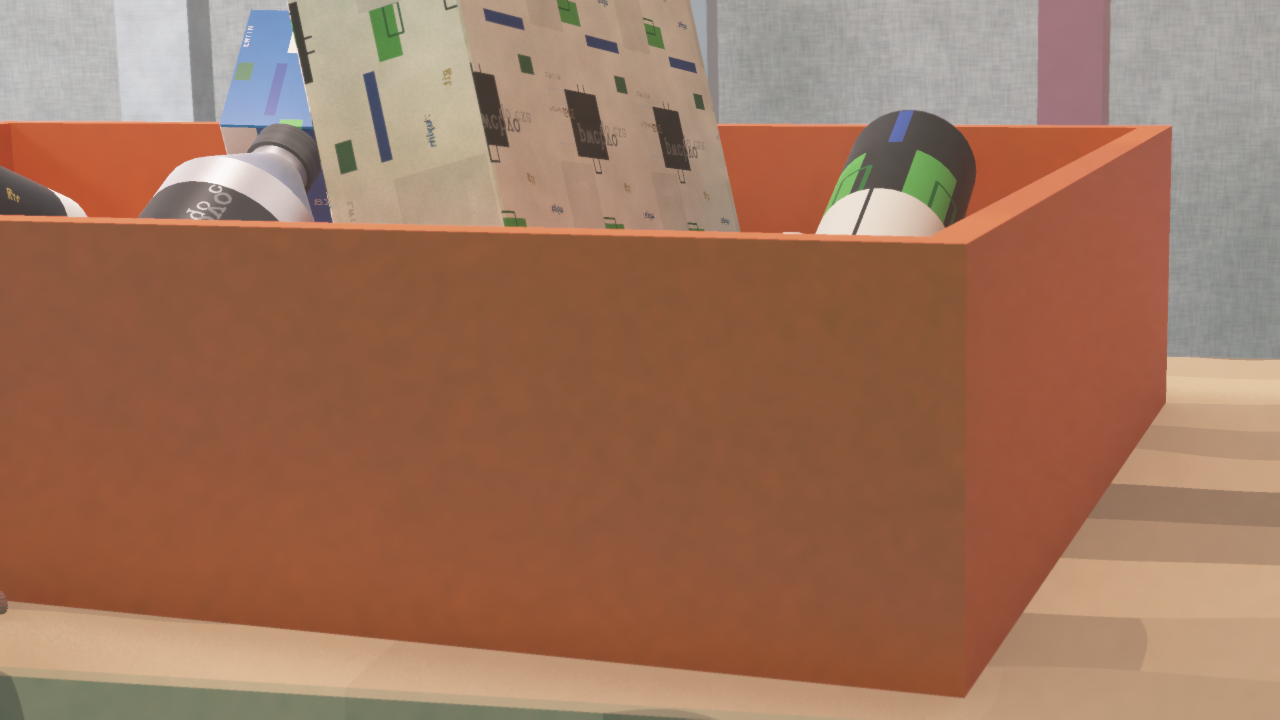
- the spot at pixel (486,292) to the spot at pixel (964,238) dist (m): 0.133
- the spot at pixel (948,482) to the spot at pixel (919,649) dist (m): 0.046
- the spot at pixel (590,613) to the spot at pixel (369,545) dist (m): 0.070
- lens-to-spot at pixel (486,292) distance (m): 0.586
